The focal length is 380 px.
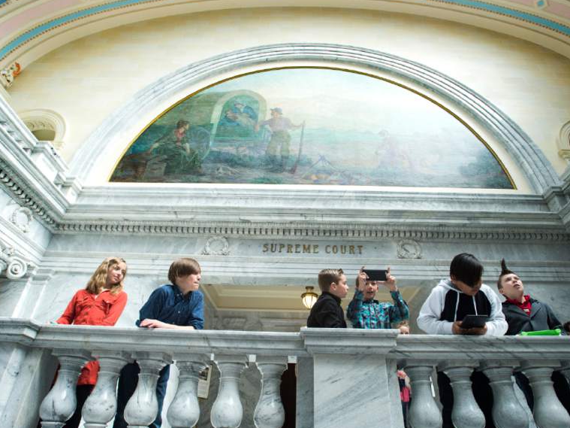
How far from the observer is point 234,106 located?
8.37 meters

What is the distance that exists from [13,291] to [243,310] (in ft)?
14.2

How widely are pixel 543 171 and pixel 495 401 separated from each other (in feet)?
21.4

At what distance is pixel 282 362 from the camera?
6.66 ft

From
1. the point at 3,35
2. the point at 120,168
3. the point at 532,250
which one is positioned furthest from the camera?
the point at 3,35

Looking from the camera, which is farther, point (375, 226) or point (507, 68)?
point (507, 68)

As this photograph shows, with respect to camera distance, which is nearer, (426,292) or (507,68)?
(426,292)

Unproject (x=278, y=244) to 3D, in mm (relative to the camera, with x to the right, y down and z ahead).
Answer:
(-93, 495, 6180)

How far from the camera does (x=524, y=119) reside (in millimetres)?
7932

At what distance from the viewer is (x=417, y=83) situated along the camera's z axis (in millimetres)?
8696

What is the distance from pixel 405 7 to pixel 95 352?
11407 mm

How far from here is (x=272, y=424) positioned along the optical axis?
73.6 inches

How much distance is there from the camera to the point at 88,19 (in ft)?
32.6

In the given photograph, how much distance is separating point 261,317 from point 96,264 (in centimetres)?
379

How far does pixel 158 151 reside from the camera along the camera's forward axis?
7673 millimetres

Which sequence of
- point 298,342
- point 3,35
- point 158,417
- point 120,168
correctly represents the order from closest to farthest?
point 298,342 → point 158,417 → point 120,168 → point 3,35

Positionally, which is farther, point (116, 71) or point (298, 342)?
point (116, 71)

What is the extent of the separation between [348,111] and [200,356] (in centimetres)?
717

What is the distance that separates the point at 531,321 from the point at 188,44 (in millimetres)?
9703

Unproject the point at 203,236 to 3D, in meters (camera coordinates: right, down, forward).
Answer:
(-1.33, 0.37, 6.22)

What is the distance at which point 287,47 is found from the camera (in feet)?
30.6

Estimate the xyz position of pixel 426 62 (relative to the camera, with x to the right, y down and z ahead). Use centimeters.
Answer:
(345, -370, 921)

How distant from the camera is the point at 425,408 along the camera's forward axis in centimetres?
187
